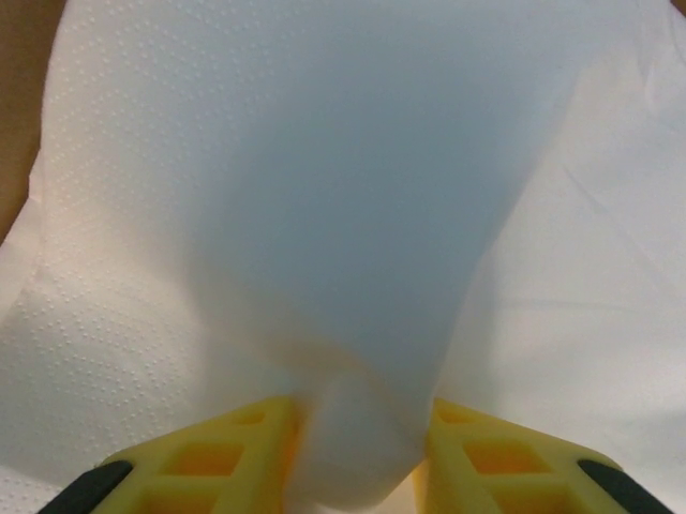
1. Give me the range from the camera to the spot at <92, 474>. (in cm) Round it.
Depth: 6 cm.
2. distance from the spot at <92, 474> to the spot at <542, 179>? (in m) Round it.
approx 0.09 m
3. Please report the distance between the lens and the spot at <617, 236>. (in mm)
87 mm or so.
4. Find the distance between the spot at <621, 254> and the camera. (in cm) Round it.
9 cm from the camera.
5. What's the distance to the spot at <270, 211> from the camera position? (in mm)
Its depth is about 84 mm.
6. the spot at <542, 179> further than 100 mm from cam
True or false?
False
